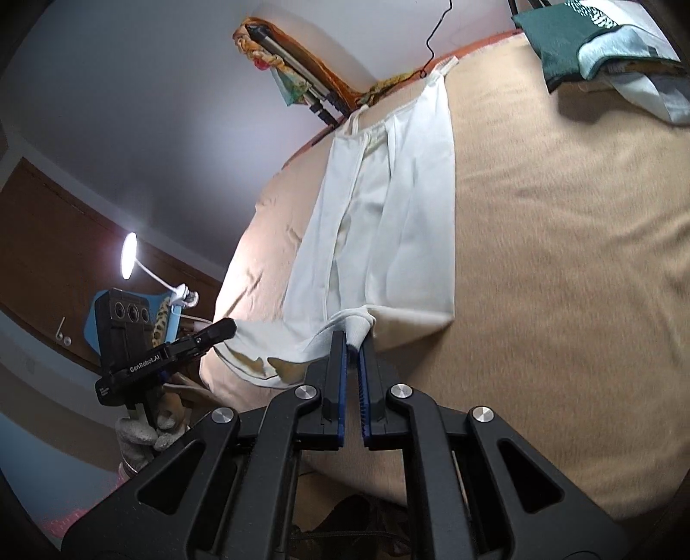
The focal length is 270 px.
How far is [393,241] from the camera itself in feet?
0.739

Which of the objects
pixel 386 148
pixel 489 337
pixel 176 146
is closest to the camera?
pixel 489 337

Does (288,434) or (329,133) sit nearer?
(288,434)

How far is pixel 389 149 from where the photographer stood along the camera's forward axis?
310mm

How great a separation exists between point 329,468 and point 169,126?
3.366 ft

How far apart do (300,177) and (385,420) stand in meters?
0.519

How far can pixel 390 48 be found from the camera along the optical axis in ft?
1.280

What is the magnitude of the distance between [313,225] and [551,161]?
293 mm

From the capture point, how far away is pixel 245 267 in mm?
508

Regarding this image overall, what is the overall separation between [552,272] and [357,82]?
0.573 metres

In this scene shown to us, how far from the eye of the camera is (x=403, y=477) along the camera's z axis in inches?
4.87

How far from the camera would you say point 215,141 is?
0.725 meters

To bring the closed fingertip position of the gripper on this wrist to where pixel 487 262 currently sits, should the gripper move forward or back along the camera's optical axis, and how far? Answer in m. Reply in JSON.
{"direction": "forward", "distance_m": 0.025}

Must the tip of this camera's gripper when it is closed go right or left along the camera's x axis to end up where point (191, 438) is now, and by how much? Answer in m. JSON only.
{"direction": "left", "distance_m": 0.044}

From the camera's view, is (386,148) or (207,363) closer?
(386,148)

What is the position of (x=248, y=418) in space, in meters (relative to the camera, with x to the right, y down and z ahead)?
(-0.031, 0.046, 0.070)

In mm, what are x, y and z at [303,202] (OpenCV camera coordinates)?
(-72, -119, 432)

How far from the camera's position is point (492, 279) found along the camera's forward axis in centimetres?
14.7

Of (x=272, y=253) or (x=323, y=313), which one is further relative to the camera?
(x=272, y=253)

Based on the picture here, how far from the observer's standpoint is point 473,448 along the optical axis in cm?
5.5

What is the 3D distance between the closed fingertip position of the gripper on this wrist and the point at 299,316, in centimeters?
15.5

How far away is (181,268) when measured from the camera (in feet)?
5.327

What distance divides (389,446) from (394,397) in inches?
0.64

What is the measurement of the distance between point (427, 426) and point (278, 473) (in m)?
0.041

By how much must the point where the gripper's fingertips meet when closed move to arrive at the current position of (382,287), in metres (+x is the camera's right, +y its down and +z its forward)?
(0.028, -0.025, 0.082)

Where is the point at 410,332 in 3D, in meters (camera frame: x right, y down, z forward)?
(0.038, 0.035, 0.150)

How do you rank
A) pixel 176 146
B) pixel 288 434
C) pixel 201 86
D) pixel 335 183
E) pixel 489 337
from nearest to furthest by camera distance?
1. pixel 288 434
2. pixel 489 337
3. pixel 335 183
4. pixel 201 86
5. pixel 176 146
